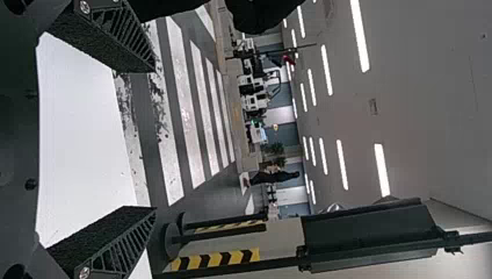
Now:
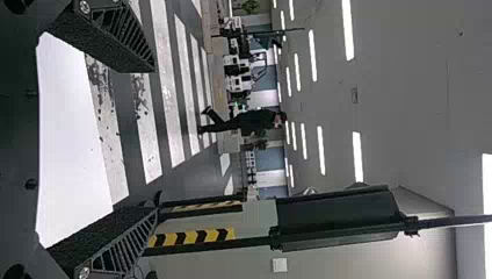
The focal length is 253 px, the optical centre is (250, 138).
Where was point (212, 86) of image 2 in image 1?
[229, 106]
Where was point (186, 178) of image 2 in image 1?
[207, 198]
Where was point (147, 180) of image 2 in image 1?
[170, 202]
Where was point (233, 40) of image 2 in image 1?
[247, 60]
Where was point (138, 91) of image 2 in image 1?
[159, 115]
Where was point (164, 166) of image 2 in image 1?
[185, 188]
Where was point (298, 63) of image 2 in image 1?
[312, 78]
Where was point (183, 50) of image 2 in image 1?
[200, 73]
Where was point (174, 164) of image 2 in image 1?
[195, 185]
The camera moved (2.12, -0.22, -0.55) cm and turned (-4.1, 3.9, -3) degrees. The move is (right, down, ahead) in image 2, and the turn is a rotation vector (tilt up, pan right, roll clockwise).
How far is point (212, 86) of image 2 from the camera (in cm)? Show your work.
Same point in image 1: (229, 106)
Lens distortion: small
With the camera's turn undone = (229, 106) rotated by (4.1, -3.9, 3) degrees = (213, 86)
Disparity in x = 213 − 212 = 1 px, too small to triangulate
Estimated depth ≈ 673.4 cm
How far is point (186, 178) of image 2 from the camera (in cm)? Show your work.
Same point in image 1: (207, 198)
Lens distortion: small
With the camera's turn undone = (207, 198) rotated by (4.1, -3.9, 3) degrees = (187, 177)
Disparity in x = 187 − 186 = 1 px, too small to triangulate
Estimated depth ≈ 362.3 cm
